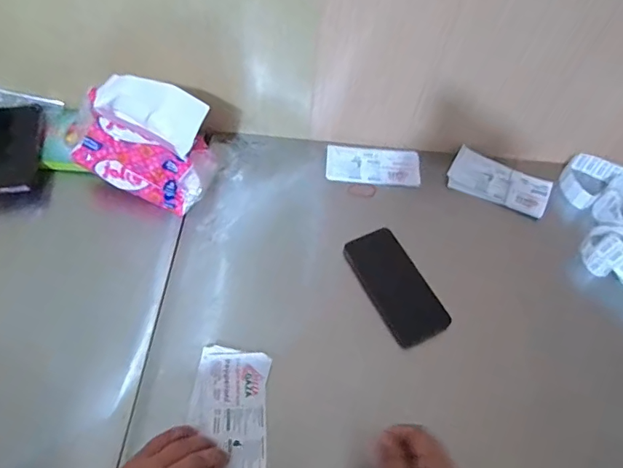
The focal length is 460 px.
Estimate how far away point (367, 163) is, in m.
0.746
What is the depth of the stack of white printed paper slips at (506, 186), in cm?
73.7
